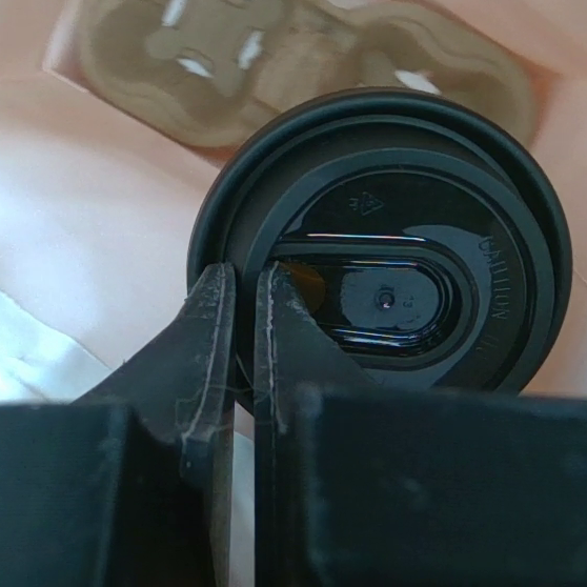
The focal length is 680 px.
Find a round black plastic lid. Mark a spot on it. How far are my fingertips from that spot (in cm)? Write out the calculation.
Where the fingertips would meet: pixel (240, 284), depth ≈ 14.9 cm
Round black plastic lid: pixel (384, 194), depth ≈ 14.4 cm
Forward = object depth − fingertip depth = 14.4 − 14.9 = -0.5 cm
Right of the fingertips ≈ 3.1 cm
Down from the fingertips ≈ -2.0 cm
Straight-line distance = √(forward² + right² + down²) = √((-0.5)² + 3.1² + (-2.0)²) = 3.7 cm
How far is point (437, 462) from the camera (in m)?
0.03
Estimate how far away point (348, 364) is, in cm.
9.1
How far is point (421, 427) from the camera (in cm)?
3.4
